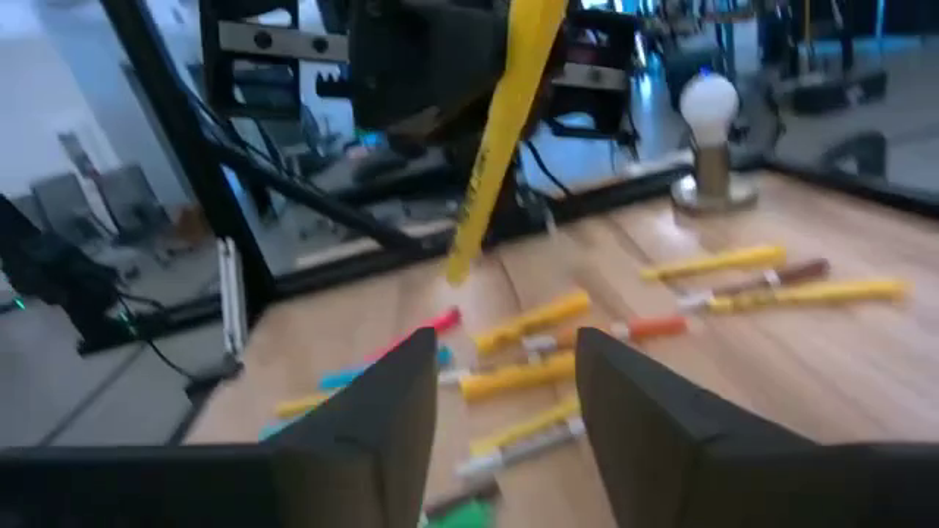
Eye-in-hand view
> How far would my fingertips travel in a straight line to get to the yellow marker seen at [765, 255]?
44.0 centimeters
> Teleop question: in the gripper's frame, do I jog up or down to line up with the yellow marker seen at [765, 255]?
down
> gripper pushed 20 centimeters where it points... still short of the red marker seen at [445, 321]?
yes
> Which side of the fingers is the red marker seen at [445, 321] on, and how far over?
left 3.2 centimeters
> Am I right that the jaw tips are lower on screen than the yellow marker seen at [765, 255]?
yes
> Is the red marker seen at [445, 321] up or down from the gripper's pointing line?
down
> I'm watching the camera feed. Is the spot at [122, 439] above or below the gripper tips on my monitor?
below
